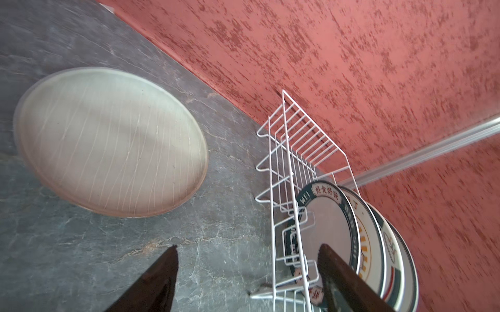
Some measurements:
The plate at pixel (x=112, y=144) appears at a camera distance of 220 millimeters.
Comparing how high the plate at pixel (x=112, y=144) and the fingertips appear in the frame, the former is higher.
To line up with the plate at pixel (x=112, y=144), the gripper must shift left.
